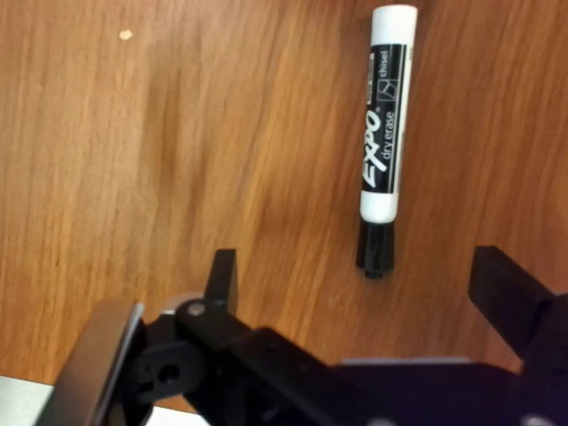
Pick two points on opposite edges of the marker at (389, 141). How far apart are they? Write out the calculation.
True size ≈ 1.8 cm
Endpoints: (364, 139), (404, 143)
Apparent size = √((404 − 364)² + (143 − 139)²) = 40 px
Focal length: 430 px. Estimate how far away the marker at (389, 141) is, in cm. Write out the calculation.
Distance = focal length × true size / apparent size = 430 × 1.8 / 40 = 19.4 cm
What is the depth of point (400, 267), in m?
0.21
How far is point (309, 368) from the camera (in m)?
0.09
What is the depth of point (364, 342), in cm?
22.3
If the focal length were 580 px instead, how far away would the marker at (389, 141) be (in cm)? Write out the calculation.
Distance = focal length × true size / apparent size = 580 × 1.8 / 40 = 26.1 cm
